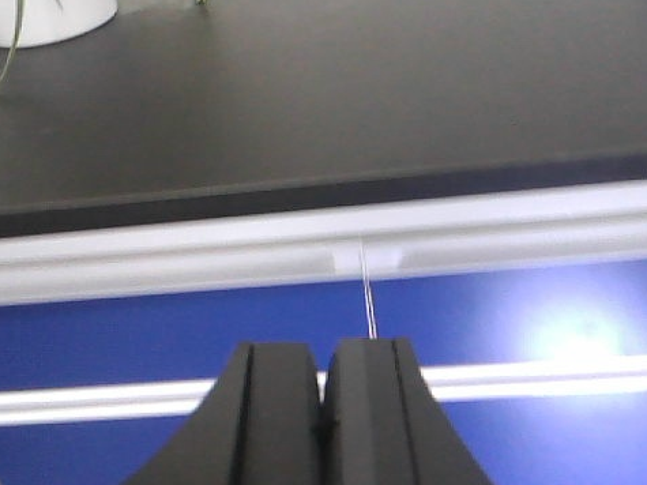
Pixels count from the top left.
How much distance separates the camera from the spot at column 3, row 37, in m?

0.640 m

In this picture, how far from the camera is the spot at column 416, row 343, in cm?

50.4 cm

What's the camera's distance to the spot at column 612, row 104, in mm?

425 mm

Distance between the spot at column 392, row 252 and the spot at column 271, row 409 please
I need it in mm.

361 mm

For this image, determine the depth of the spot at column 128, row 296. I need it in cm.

49.8 cm

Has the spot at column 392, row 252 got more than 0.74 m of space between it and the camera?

no

